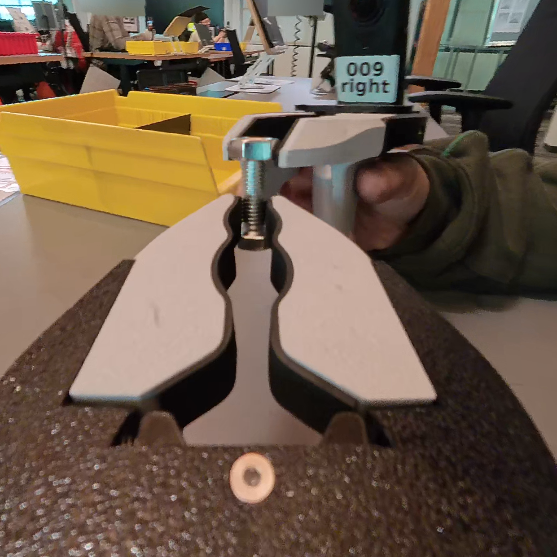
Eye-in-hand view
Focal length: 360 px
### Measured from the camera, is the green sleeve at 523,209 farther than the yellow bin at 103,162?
No

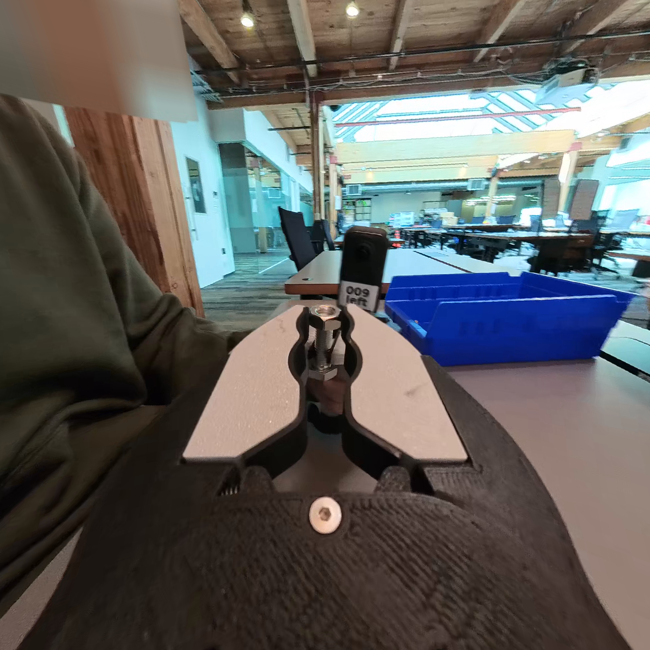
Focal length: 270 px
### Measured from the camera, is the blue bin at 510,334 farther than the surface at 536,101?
No

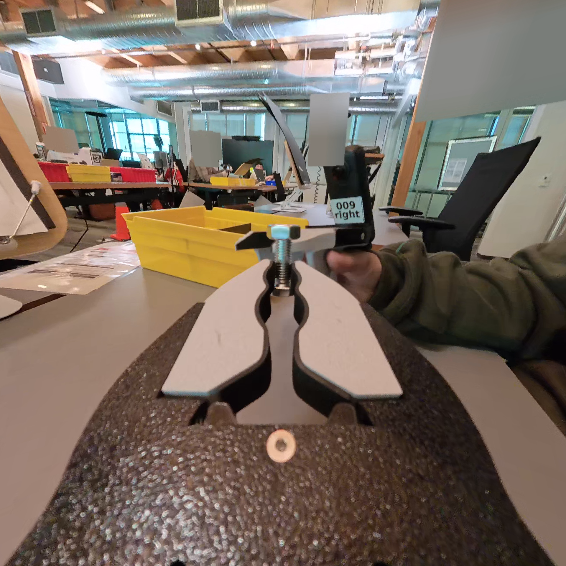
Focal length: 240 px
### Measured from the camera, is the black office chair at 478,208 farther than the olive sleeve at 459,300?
Yes

